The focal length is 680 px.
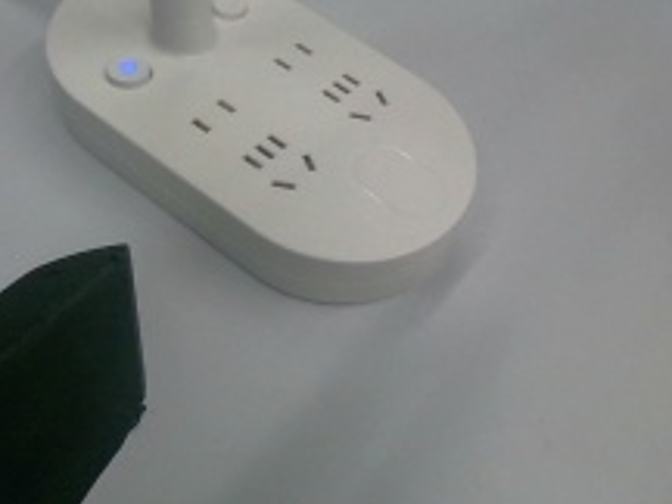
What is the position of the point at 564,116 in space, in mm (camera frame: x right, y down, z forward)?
(108, -64, 309)

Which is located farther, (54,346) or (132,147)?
(132,147)

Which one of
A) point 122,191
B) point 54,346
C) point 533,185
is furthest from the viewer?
point 533,185

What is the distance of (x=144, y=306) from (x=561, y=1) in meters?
0.271

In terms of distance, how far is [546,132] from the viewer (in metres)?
0.303

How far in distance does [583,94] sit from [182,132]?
19.4 centimetres

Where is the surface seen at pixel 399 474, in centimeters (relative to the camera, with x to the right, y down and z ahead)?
(2.1, 7.0, 21.6)

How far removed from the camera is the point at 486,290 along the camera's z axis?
255mm

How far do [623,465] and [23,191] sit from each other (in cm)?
23.4

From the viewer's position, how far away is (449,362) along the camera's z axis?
237 mm

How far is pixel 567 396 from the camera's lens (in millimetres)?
235

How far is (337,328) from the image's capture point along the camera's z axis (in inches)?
9.47

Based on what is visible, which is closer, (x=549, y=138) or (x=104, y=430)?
(x=104, y=430)

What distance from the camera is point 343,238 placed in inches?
8.83

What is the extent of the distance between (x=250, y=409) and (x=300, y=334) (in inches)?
1.20

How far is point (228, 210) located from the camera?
0.227 meters

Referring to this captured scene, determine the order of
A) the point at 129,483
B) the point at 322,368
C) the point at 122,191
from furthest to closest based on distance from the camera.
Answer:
the point at 122,191
the point at 322,368
the point at 129,483

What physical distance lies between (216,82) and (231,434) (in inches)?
4.97

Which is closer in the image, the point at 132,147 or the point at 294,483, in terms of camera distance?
the point at 294,483

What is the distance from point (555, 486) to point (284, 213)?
12.7 cm

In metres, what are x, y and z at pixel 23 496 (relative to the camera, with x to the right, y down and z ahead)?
(-0.030, 0.024, 0.070)

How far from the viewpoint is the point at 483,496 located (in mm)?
215

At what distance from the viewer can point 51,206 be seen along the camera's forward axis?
0.835 feet
